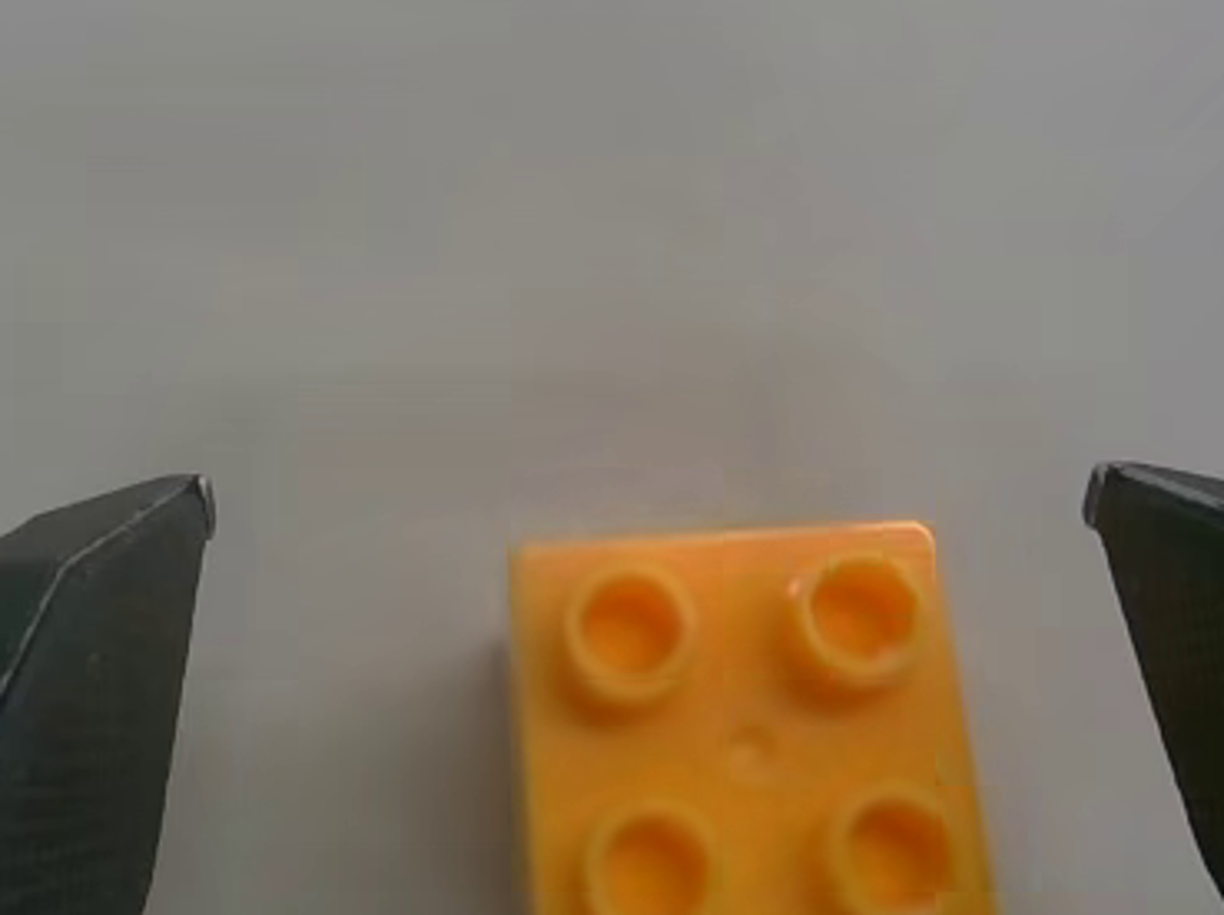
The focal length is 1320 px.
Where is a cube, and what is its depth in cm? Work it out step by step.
Pixel: (757, 764)
Endpoints: (523, 779), (966, 747)
Size in pixels = √((966 − 523)² + (779 − 747)²) = 444 px
Physical size ≈ 3.1 cm
Depth = focal length × physical size / size in pixels = 1320 × 3.1 / 444 = 9.2 cm
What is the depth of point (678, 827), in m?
0.09
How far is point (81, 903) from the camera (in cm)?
7.1
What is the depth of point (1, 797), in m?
0.06
